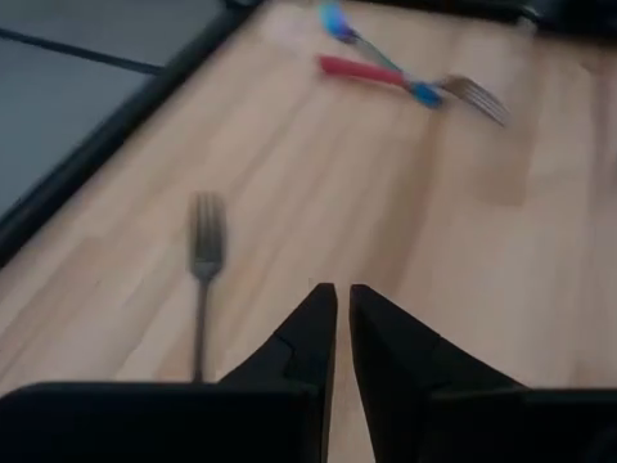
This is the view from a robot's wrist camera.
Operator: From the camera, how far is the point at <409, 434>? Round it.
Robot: The camera is 6cm from the point at <409, 434>.
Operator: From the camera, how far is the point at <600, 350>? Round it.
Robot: The camera is 25cm from the point at <600, 350>.
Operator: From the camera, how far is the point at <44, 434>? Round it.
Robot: The camera is 3cm from the point at <44, 434>.
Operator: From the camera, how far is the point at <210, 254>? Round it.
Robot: The camera is 30cm from the point at <210, 254>.
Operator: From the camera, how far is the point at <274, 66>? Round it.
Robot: The camera is 44cm from the point at <274, 66>.
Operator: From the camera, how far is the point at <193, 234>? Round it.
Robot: The camera is 32cm from the point at <193, 234>.
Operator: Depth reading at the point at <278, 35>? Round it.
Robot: I'd estimate 48cm.
